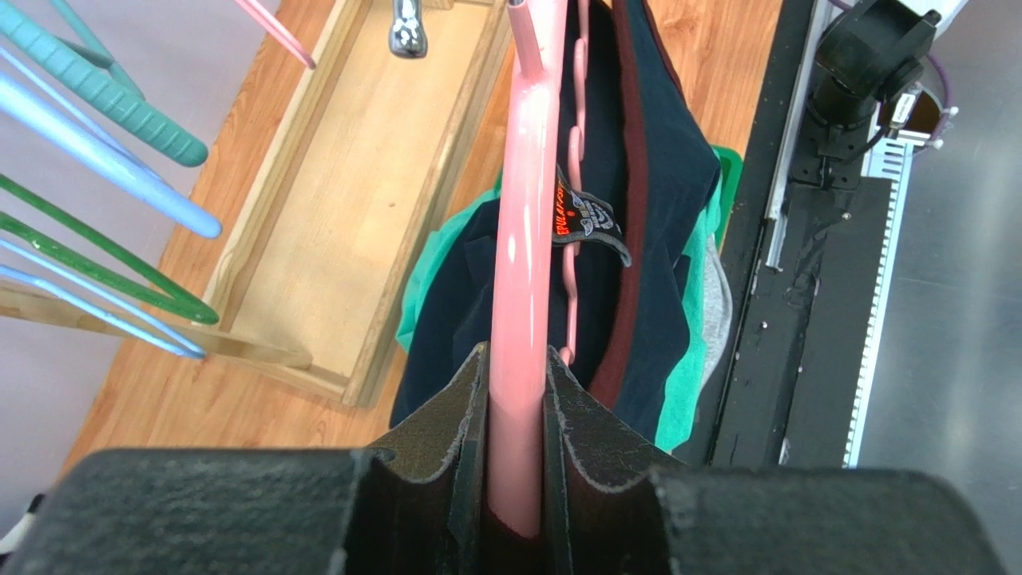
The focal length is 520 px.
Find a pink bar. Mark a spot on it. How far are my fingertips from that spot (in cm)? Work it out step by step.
Where the fingertips would meet: pixel (515, 358), depth ≈ 14.9 cm
Pink bar: pixel (524, 240), depth ≈ 10.7 cm
Forward = object depth - fingertip depth = 10.7 - 14.9 = -4.2 cm
Right of the fingertips ≈ 0.2 cm
Down from the fingertips ≈ -3.0 cm
Total distance = √(forward² + right² + down²) = √((-4.2)² + 0.2² + (-3.0)²) = 5.2 cm
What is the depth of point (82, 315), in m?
0.358
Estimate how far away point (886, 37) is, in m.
0.453
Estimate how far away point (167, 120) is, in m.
0.230
